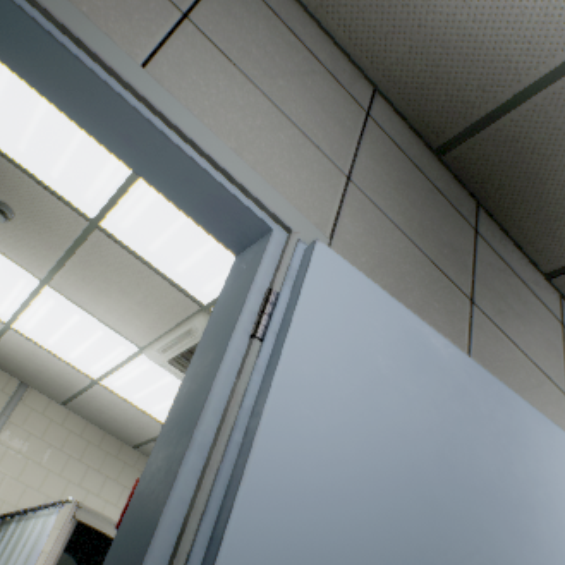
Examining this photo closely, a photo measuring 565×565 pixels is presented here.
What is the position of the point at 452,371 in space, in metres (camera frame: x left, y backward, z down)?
(-0.56, -1.85, 0.31)

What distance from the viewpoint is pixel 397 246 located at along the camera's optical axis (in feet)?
7.44

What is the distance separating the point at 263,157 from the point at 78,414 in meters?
5.16

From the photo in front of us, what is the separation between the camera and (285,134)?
6.73ft

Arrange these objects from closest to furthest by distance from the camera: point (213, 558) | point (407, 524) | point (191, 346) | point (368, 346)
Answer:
point (213, 558) < point (407, 524) < point (368, 346) < point (191, 346)

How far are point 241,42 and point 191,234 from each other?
5.52ft

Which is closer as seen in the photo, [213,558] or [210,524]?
[213,558]

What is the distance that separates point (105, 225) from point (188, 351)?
127cm

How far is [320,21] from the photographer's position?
8.35 ft

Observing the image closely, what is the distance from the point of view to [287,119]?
210 cm

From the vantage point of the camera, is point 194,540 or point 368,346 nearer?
point 194,540

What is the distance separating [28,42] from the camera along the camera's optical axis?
1.52 meters

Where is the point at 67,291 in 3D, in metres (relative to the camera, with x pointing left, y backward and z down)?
(1.77, -4.41, 0.09)

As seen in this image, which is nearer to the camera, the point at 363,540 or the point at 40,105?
the point at 363,540

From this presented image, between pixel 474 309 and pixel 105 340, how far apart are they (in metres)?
3.38

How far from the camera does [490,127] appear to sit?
2.70 m

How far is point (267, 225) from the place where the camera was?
177 cm

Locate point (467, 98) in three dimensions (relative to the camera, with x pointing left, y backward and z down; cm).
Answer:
(-81, -263, -80)

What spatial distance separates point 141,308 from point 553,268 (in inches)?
113

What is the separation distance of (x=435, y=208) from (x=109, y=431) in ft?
16.3

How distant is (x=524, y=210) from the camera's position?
295 centimetres

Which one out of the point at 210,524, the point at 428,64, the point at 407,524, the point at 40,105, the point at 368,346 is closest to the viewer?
the point at 210,524

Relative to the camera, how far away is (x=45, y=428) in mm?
5809
